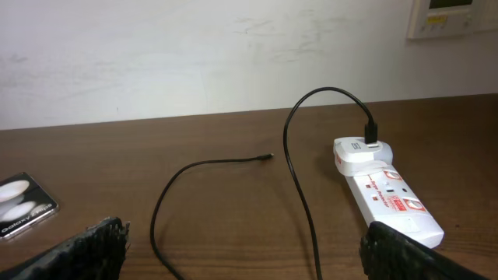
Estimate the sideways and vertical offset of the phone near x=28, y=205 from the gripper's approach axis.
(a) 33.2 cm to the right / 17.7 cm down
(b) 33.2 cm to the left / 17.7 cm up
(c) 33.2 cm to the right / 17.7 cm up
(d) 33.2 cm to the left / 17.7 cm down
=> (d) 33.2 cm to the left / 17.7 cm down
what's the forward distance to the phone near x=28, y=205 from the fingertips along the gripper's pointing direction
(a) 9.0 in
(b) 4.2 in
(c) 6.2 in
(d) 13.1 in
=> (a) 9.0 in
